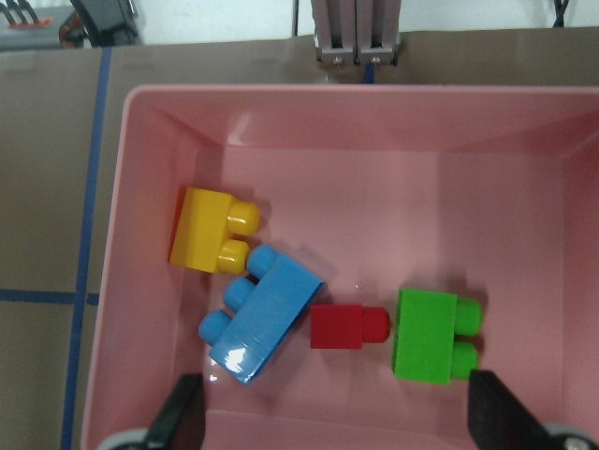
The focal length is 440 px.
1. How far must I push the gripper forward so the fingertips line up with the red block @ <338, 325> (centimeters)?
15.4 cm.
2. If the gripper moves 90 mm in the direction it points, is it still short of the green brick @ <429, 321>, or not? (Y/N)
Y.
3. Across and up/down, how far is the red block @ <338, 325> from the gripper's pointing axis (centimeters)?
Right by 1.4 cm; down by 3.3 cm.
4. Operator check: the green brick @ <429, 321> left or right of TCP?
Right.
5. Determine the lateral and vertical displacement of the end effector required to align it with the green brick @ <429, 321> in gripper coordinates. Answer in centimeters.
Right by 7.9 cm; down by 2.7 cm.
